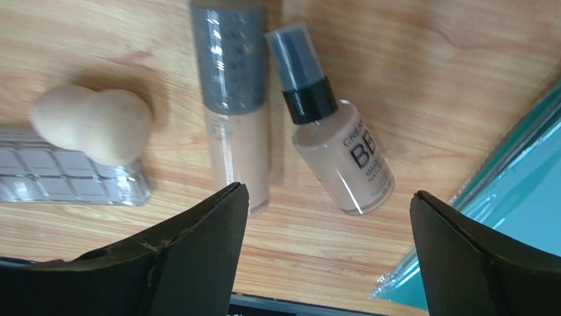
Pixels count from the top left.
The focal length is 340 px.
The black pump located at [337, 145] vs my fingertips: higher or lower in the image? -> higher
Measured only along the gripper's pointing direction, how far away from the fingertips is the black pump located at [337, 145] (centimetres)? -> 1.6cm
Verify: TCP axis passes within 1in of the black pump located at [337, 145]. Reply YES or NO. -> YES
